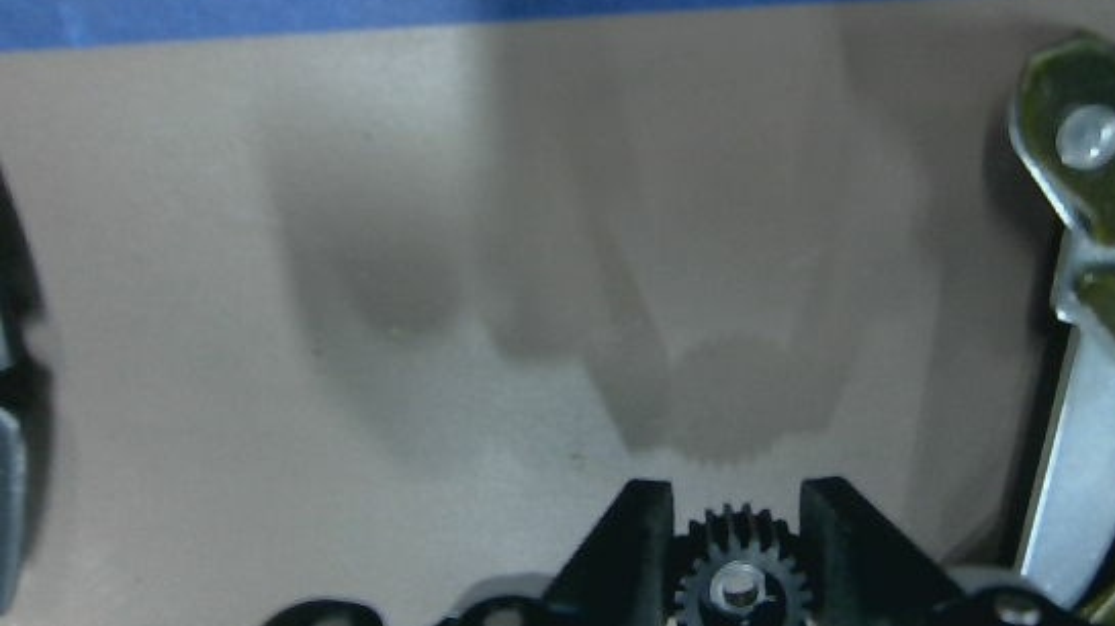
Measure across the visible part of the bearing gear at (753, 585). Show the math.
True size ≈ 1.9 cm
Opposite edges: (685, 571), (811, 598)
Size in pixels = √((811 − 685)² + (598 − 571)²) = 129 px
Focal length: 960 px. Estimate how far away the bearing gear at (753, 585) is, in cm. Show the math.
Depth = focal length × true size ÷ size in pixels = 960 × 1.9 ÷ 129 = 14.1 cm
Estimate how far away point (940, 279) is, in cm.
16.8
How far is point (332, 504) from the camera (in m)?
0.18
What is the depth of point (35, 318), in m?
0.16
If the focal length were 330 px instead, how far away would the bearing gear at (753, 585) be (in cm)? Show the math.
Depth = focal length × true size ÷ size in pixels = 330 × 1.9 ÷ 129 = 4.9 cm
